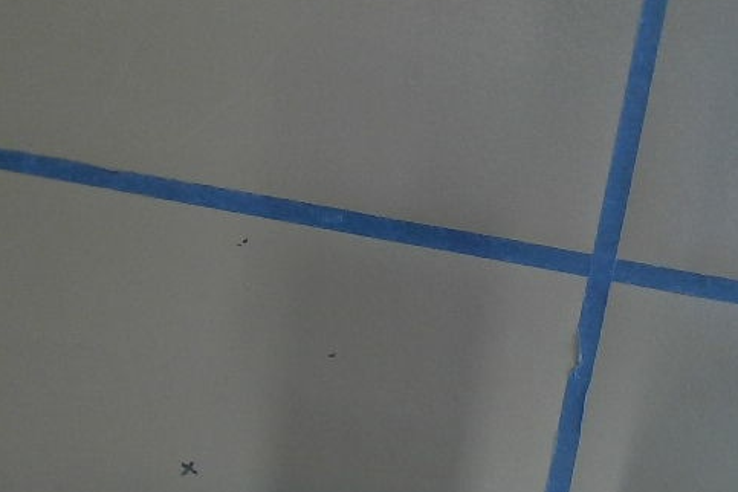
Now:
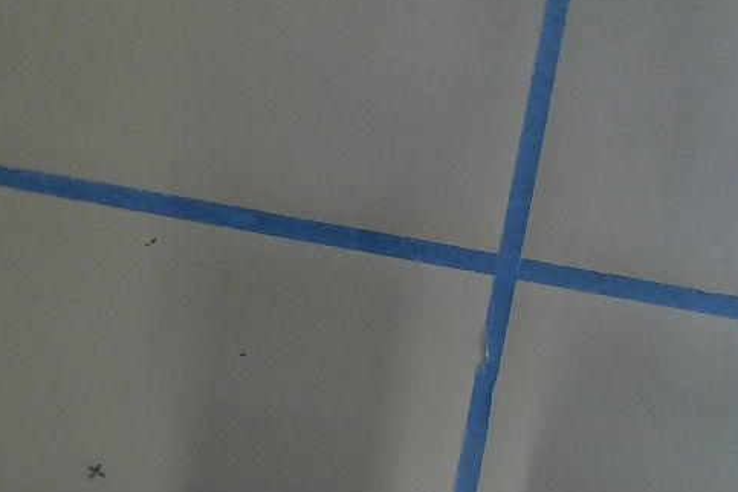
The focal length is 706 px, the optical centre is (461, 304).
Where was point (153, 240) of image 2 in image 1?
[245, 240]
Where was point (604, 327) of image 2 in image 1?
[704, 332]
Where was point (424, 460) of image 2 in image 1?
[513, 466]
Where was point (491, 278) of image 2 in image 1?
[584, 280]
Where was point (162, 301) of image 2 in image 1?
[254, 301]
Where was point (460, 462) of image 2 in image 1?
[551, 468]
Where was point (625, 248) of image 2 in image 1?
[728, 248]
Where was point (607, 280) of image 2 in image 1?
[708, 282]
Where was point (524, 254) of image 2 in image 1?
[620, 255]
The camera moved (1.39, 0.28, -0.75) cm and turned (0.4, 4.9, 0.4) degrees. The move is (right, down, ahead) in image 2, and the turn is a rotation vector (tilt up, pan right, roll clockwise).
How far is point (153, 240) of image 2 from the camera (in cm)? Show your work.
In image 1: (245, 240)
Lens distortion: small
Corrected for the turn = (245, 240) rotated by (-0.4, -4.9, -0.4) degrees = (177, 245)
Disparity in x = 177 - 153 = 24 px
Pixels from centre = 177 - 461 = -284 px
Depth = (focal length * move right - pixels from centre * move ahead) / disparity = (706 * 1.39 - (-284) * (-0.75)) / 24 = (981.34 - 213) / 24 = 768.34 / 24 = 32.0 cm
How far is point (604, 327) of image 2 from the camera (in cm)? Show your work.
In image 1: (704, 332)
Lens distortion: small
Corrected for the turn = (704, 332) rotated by (-0.4, -4.9, -0.4) degrees = (639, 335)
Disparity in x = 639 - 604 = 35 px
Pixels from centre = 639 - 461 = 178 px
Depth = (focal length * move right - pixels from centre * move ahead) / disparity = (706 * 1.39 - 178 * (-0.75)) / 35 = (981.34 - (-133.5)) / 35 = 1114.84 / 35 = 31.9 cm
